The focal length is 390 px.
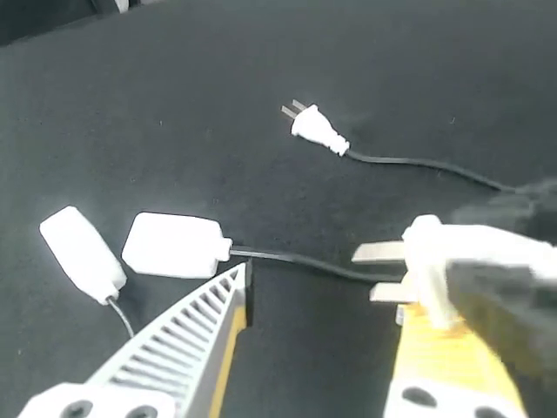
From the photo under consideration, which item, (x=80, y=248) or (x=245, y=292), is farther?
(x=80, y=248)

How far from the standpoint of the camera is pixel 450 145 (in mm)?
293

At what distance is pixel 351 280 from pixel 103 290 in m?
0.14

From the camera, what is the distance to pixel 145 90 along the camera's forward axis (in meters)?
0.35

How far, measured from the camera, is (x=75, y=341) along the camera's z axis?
0.22 metres

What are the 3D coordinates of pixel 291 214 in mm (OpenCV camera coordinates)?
(15, 7, 265)

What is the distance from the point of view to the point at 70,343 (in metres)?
0.22

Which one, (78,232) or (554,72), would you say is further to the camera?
(554,72)

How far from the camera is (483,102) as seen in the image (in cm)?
31.8

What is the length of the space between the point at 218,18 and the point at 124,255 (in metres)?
0.30

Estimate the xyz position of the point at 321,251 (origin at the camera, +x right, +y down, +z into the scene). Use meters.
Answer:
(0.033, 0.030, 0.248)

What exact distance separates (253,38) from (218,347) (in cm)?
35.8

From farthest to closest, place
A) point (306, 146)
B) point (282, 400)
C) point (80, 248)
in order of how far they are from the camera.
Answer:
point (306, 146) → point (80, 248) → point (282, 400)

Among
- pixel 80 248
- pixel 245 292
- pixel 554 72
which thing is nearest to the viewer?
pixel 245 292

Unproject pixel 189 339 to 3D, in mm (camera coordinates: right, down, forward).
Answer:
(-19, 31, 92)

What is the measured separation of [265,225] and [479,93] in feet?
0.70

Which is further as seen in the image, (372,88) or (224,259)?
(372,88)

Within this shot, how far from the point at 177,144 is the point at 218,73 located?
0.09 m

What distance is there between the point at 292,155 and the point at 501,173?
14.6 centimetres

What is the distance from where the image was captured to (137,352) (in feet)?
0.28

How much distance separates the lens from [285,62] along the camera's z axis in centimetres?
36.6

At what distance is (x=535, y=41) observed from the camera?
0.36m

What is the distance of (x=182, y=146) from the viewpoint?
1.015 feet
